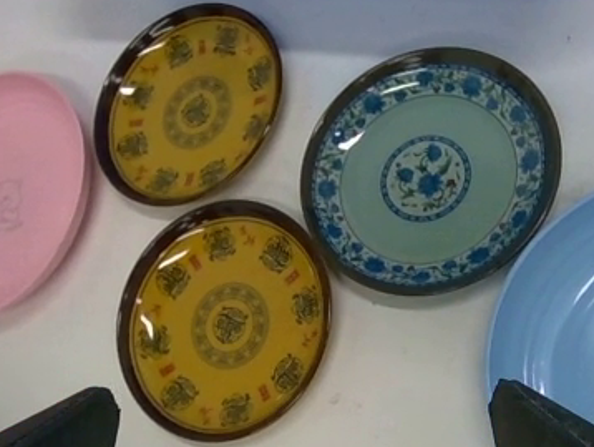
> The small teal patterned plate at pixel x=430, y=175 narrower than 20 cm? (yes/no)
yes
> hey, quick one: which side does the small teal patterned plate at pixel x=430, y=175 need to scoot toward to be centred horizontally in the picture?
left
